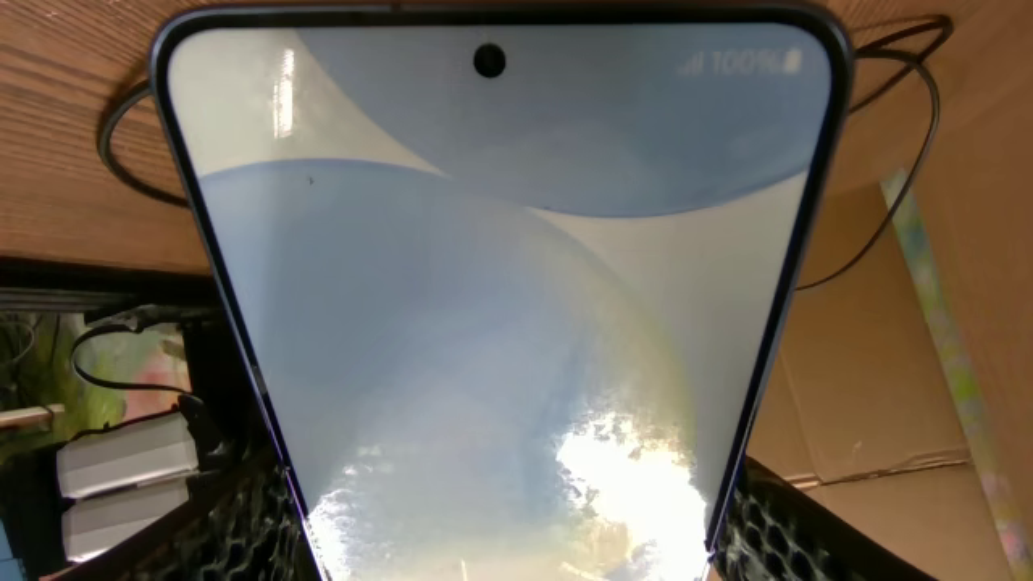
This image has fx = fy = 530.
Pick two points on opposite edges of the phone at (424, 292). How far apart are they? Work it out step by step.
Physical size ≈ 7.9 cm
Endpoints: (221, 292), (791, 292)
Apparent size = 791 − 221 = 570 px
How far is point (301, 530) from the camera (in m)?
0.091
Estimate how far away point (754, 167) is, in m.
0.063
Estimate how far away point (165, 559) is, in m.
0.059
